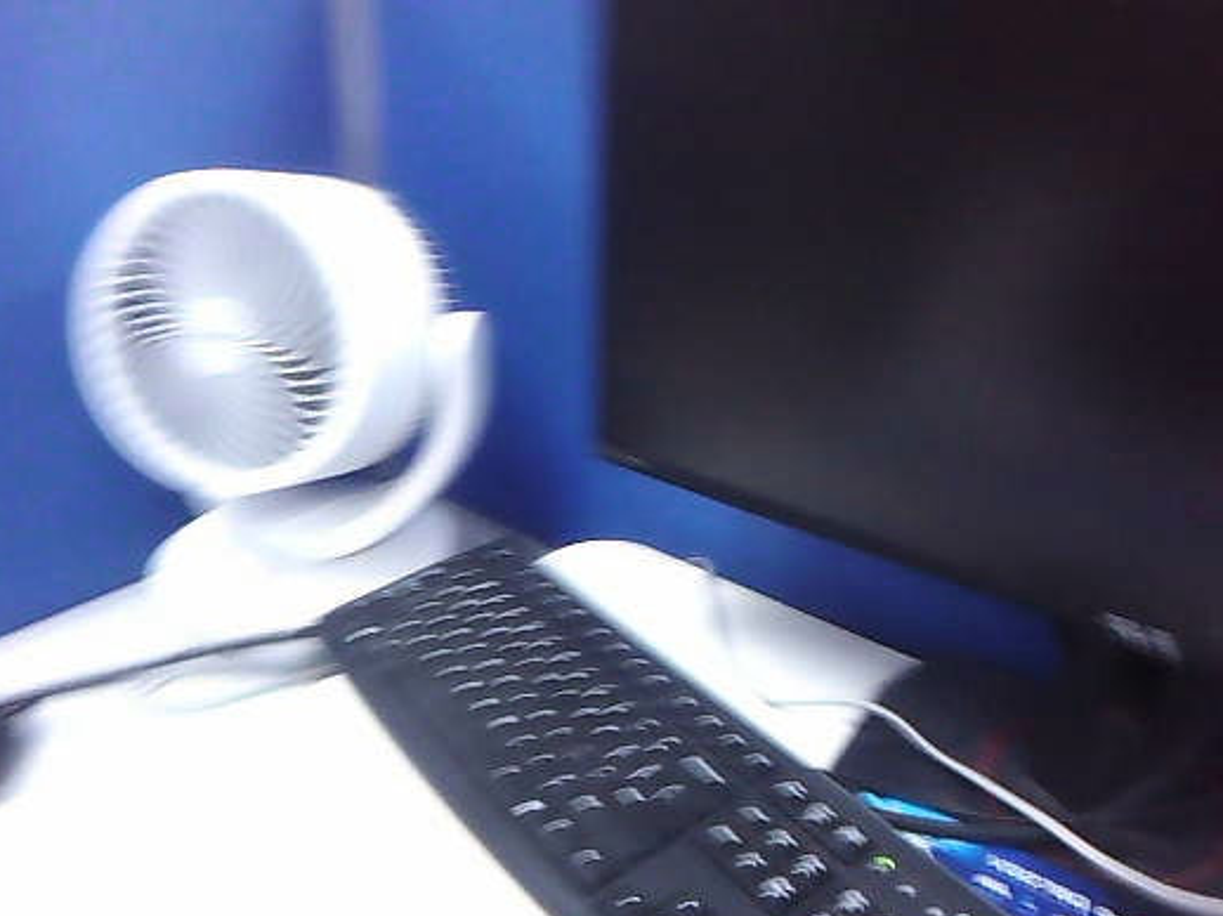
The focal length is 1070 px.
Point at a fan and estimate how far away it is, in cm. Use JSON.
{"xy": [270, 348], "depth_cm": 65.1}
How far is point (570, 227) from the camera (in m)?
0.749
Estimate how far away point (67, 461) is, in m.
0.783
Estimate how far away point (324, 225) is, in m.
0.647
